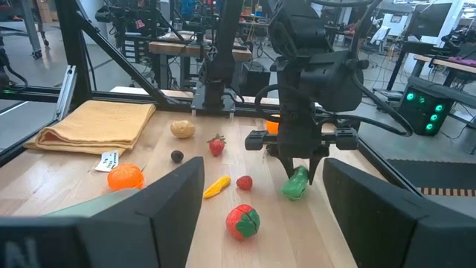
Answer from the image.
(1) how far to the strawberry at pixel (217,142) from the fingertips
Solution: About 39.6 cm.
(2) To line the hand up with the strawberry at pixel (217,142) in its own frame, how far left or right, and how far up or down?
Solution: 5.2 cm to the left, 14.2 cm down.
